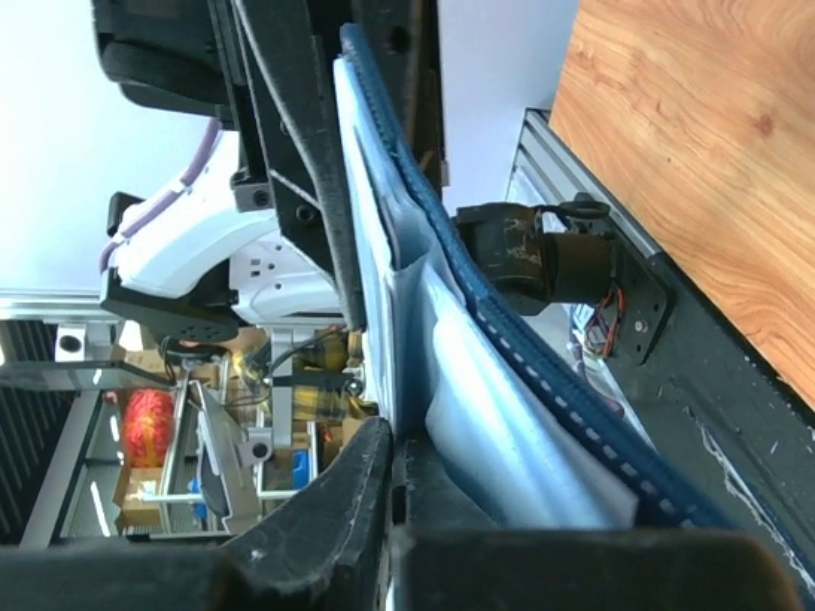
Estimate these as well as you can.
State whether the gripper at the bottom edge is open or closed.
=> The gripper is closed.
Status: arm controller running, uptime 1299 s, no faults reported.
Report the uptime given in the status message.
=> 1299 s
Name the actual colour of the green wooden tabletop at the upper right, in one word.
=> Brown
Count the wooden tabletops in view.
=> Just one
